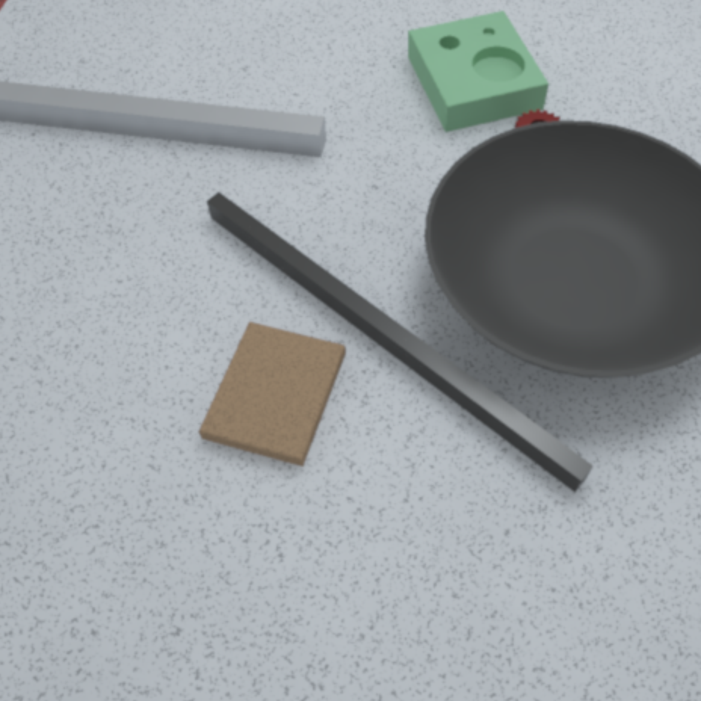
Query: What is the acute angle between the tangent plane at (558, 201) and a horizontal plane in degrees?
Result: 29
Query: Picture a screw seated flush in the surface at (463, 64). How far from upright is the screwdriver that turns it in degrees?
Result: 0
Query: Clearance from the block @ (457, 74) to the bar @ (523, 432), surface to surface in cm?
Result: 14
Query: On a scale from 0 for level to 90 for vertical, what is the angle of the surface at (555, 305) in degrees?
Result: 0
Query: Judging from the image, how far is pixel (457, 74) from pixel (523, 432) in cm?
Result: 25
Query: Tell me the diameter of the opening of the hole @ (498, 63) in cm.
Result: 3
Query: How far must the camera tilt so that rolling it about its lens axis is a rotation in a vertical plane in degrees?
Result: 58
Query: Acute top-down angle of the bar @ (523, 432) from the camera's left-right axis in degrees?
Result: 43
